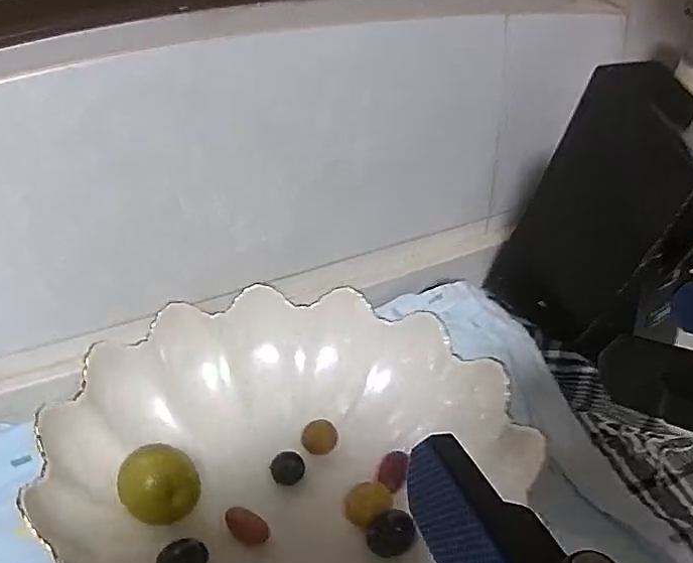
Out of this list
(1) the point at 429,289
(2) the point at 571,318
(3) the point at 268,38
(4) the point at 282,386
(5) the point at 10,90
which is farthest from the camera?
(1) the point at 429,289

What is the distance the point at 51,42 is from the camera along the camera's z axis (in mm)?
333

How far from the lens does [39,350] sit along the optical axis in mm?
385

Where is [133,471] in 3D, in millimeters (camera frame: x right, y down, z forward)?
(-113, 106, 313)

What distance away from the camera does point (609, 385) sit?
0.154 metres

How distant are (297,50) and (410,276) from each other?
21.4cm

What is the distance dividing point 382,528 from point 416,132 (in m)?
0.286

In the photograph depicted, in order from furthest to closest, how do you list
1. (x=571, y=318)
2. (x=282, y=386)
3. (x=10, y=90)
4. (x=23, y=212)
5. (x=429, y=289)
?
(x=429, y=289)
(x=571, y=318)
(x=282, y=386)
(x=23, y=212)
(x=10, y=90)

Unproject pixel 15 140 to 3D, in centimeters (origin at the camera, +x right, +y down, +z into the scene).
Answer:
(-18.5, -8.2, 30.8)

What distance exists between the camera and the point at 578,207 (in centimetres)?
43.2

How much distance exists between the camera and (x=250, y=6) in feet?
1.309

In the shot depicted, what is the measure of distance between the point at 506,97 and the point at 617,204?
0.490ft

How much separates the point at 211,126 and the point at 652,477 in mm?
384

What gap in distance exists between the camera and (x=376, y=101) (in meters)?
0.430

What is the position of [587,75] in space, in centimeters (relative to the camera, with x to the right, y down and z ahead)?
(24.1, -18.9, 54.1)

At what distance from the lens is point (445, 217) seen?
0.527 meters

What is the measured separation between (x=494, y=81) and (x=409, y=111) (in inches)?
3.52

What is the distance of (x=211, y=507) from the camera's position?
13.69 inches

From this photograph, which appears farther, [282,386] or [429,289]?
[429,289]

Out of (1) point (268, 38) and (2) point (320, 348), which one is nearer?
(1) point (268, 38)

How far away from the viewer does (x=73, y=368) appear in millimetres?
395

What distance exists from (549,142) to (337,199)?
0.772 ft

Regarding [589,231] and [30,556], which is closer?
[30,556]
